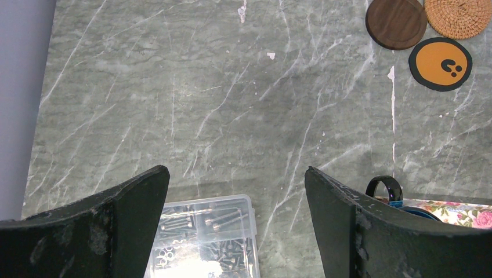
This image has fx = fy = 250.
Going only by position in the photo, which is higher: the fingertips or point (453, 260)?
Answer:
the fingertips
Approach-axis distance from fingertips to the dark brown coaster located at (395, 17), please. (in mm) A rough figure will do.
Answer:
296 mm
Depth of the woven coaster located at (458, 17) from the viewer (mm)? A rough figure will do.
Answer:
370 mm
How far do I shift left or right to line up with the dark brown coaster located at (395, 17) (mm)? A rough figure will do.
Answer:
226 mm to the right
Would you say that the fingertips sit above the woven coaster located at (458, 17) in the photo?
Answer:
no
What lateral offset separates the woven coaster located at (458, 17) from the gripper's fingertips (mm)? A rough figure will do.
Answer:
321 mm to the right
